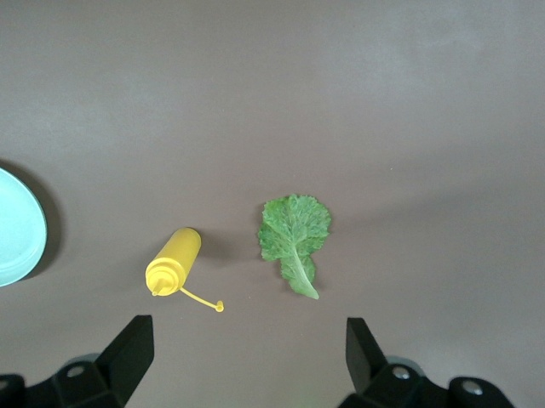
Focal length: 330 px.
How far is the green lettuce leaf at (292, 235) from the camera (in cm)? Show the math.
Physical span ≈ 14.0 cm
Endpoints: (286, 279), (299, 195)
Apparent span = √((299 - 286)² + (279 - 195)²) = 85 px
Depth = focal length × physical span / apparent span = 330 × 14.0 / 85 = 54.4 cm
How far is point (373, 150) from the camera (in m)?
0.52
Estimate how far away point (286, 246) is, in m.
0.53
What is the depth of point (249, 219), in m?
0.53
